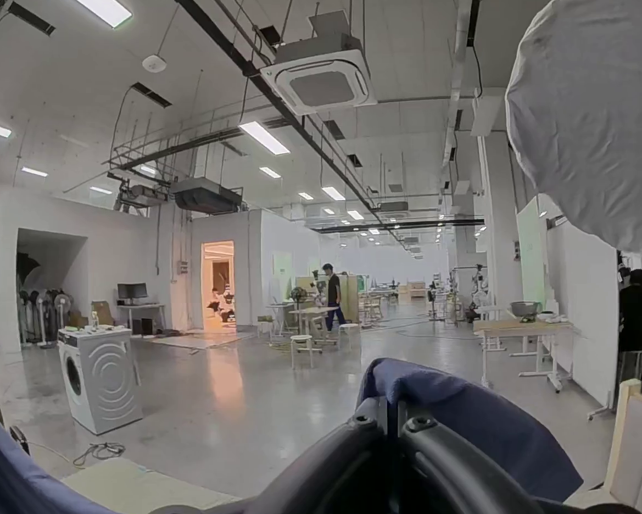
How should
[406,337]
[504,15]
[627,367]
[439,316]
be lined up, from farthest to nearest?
[439,316] → [406,337] → [504,15] → [627,367]

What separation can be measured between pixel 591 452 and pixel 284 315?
238.28 inches

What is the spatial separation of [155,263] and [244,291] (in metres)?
2.495

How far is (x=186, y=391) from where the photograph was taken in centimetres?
343.3

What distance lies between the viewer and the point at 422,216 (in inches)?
295.31

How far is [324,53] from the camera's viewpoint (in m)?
2.565

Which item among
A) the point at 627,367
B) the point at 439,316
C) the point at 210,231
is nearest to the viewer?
the point at 627,367

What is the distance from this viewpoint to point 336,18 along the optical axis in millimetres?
3945

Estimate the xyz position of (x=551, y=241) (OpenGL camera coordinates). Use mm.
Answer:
(2817, 218, -3109)

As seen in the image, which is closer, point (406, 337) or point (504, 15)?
point (504, 15)

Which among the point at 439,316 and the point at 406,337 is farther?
the point at 439,316

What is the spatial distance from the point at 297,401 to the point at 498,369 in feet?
8.233

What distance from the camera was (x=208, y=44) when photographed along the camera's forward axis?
4446 millimetres

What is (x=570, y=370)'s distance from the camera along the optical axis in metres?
2.349

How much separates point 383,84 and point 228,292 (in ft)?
19.435

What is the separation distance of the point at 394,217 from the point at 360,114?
2.714 metres

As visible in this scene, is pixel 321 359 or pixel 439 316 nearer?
pixel 321 359

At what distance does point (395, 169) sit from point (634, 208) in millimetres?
7870

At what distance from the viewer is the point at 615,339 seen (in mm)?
1534

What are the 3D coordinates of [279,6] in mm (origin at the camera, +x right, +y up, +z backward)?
(-863, 3733, -3758)

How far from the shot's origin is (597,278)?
188.2 cm

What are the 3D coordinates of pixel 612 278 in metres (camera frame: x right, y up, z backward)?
(2.175, -0.154, -1.631)

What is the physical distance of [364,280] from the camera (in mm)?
7446
